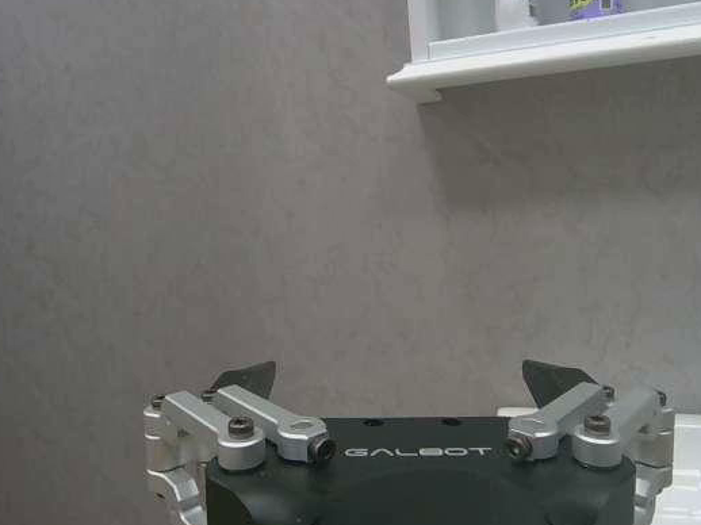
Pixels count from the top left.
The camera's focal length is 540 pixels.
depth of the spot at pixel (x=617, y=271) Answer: The depth is 22.3 in.
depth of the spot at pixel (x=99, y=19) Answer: The depth is 29.1 in.
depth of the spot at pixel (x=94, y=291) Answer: The depth is 32.4 in.
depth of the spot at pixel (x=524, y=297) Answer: The depth is 23.8 in.
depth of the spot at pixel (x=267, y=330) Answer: The depth is 28.6 in.
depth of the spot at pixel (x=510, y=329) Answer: The depth is 24.2 in.
